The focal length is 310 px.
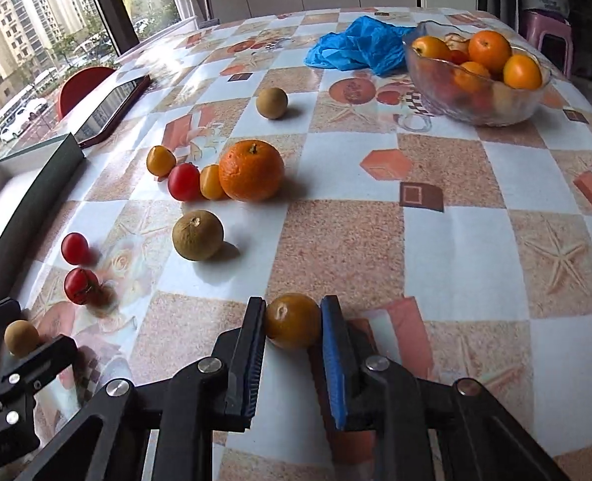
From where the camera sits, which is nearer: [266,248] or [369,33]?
[266,248]

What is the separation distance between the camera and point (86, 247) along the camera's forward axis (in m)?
0.175

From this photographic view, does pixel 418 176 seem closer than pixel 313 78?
Yes

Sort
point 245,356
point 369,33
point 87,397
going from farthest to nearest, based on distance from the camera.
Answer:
point 369,33
point 87,397
point 245,356

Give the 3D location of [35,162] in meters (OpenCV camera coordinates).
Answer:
(-0.324, -0.094, 0.268)

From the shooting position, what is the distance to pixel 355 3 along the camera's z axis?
1.147 meters

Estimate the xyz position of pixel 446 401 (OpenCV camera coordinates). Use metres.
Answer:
(0.040, 0.043, 0.066)

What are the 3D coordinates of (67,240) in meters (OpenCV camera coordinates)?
(-0.156, 0.001, 0.166)

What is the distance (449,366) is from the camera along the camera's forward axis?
0.107 metres

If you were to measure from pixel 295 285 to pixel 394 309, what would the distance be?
47 mm

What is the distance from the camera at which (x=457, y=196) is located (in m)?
0.156

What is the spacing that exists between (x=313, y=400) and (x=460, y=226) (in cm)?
11.1

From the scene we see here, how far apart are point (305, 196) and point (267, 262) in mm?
47

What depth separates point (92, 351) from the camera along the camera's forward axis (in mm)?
136

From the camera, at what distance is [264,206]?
0.576 ft

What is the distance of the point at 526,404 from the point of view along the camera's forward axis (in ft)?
0.286

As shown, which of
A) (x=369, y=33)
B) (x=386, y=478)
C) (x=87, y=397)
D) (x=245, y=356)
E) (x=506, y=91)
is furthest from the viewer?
(x=369, y=33)

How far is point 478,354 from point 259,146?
150 mm

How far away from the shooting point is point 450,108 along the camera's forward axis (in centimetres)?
18.6

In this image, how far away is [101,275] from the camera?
167 mm

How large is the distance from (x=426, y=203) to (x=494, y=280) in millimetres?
57

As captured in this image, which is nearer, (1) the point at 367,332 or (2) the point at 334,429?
(2) the point at 334,429

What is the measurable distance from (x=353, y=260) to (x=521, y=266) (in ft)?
0.292
